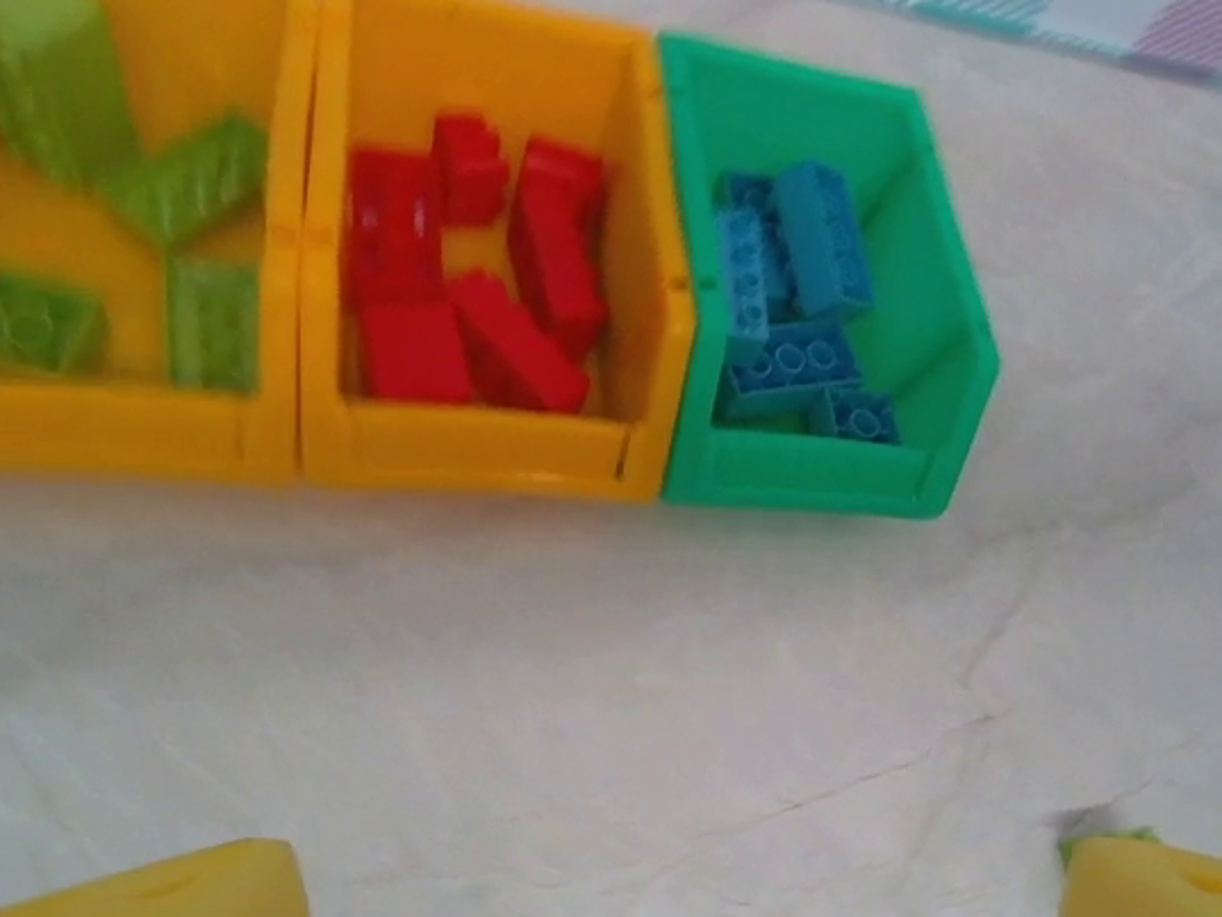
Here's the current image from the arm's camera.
[request] If you covered the right half of this photo with your hand, would most of the blue brick at (818, 226) still be visible?
[reply] no
[request] Which direction of camera yaw, right or left, would take the small lime green studded brick at (44, 55) farther from the middle of the image?
[reply] right
[request] Suppose I rotate this shot 90° clockwise to make it portrait. Will the small lime green studded brick at (44, 55) sit lower or higher in the frame than the blue brick at (818, 226)?
[reply] higher
